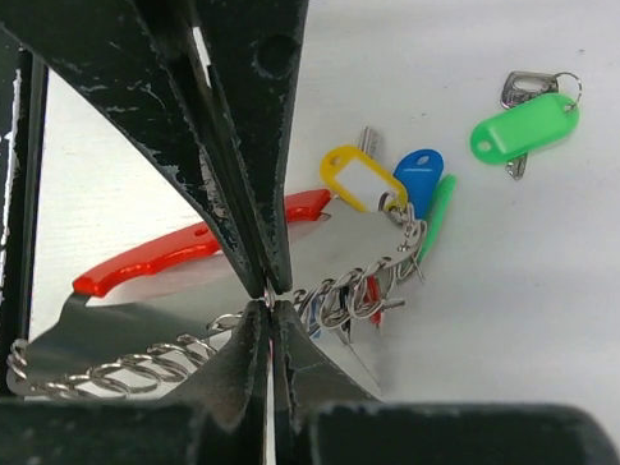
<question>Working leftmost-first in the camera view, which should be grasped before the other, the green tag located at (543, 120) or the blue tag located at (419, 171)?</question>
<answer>The blue tag.</answer>
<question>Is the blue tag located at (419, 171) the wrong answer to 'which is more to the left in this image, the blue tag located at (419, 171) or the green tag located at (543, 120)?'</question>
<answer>No.</answer>
